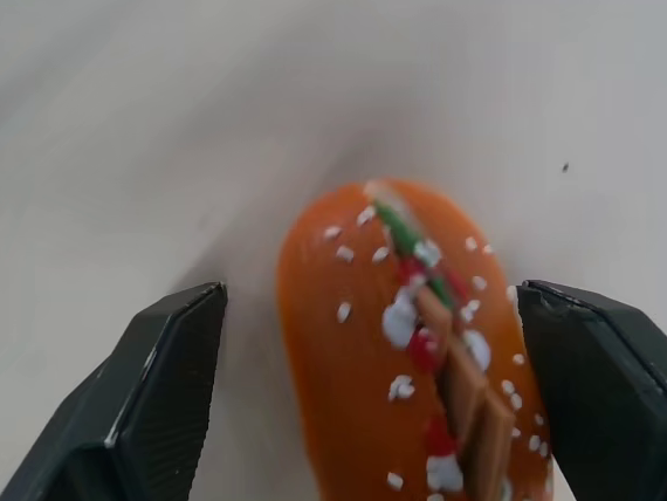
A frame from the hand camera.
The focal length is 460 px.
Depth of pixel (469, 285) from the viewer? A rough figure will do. I'd estimate 0.09 meters.
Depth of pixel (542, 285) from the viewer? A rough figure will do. I'd estimate 0.10 meters.
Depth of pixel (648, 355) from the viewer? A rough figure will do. I'd estimate 0.06 meters.
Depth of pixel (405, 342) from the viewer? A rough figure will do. I'd estimate 0.08 meters.
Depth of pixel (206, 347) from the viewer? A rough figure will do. I'd estimate 0.08 meters.
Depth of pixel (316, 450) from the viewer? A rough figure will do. I'd estimate 0.08 meters.
